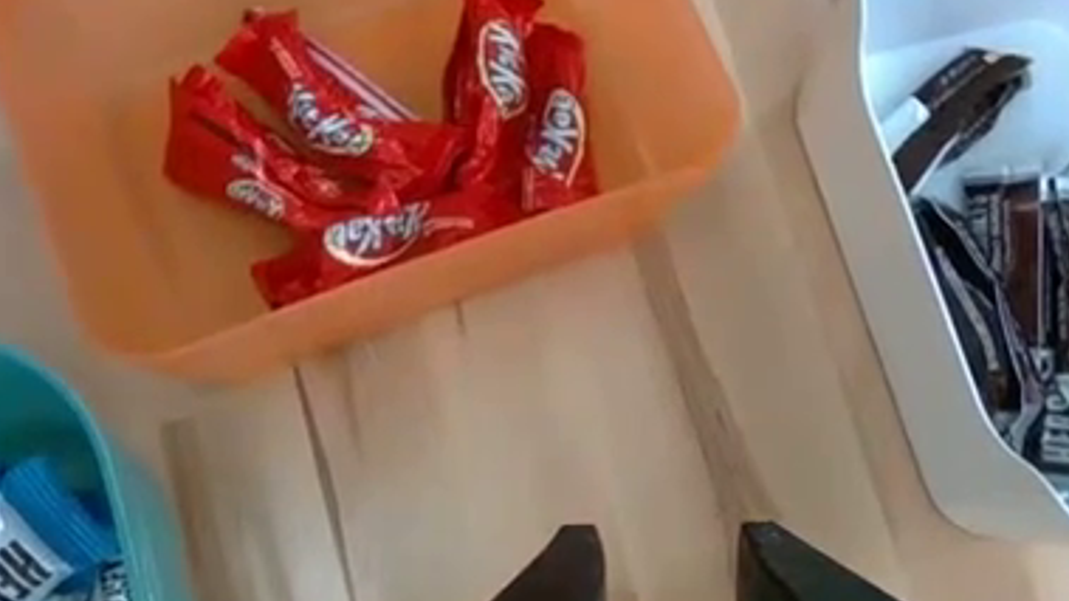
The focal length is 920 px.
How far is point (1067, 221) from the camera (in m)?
0.30
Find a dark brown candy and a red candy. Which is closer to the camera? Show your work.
Dark brown candy: at (982, 80), depth ≈ 31.9 cm
Red candy: at (399, 153), depth ≈ 28.7 cm
Comparison: 28.7 < 31.9
Closer: red candy
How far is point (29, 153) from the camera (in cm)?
23.2
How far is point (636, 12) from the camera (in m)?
0.28
